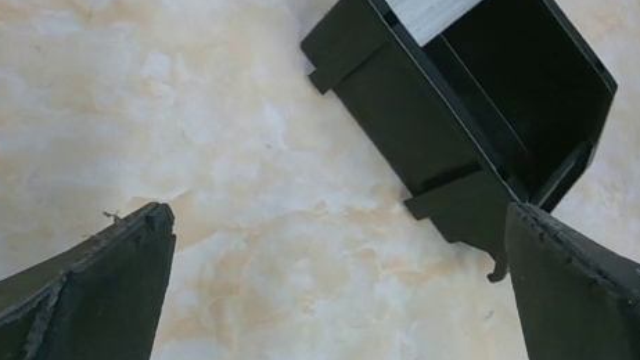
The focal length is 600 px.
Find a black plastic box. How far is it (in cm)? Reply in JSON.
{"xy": [489, 155], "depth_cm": 27.9}
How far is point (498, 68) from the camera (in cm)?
38.4
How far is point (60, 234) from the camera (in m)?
0.255
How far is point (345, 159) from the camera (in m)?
0.335
